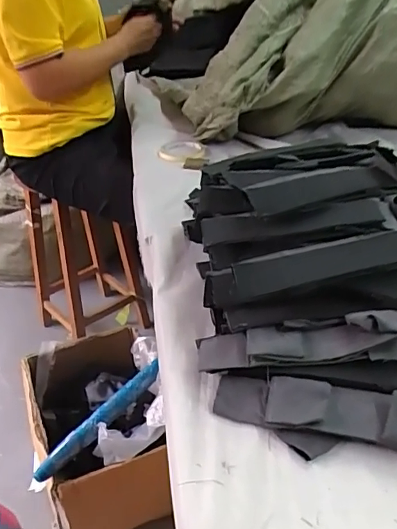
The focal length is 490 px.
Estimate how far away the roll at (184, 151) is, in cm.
99.8
